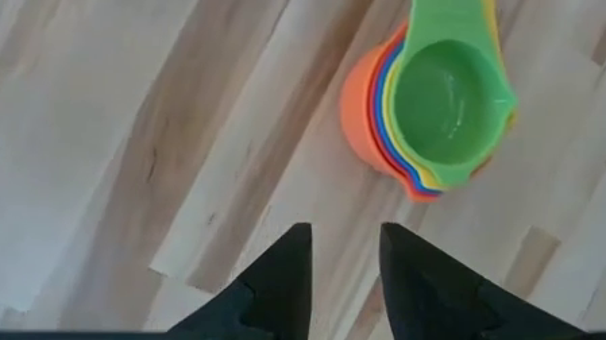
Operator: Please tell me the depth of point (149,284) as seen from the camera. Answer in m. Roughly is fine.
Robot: That's 0.25 m.
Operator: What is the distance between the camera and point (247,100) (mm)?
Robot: Depth: 254 mm.
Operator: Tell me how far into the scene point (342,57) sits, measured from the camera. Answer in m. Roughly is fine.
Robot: Approximately 0.27 m.
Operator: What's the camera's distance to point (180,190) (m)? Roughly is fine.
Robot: About 0.25 m.
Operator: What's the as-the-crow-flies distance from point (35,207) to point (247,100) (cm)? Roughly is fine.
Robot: Best guess: 13 cm.
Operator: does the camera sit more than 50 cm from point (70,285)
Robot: No.
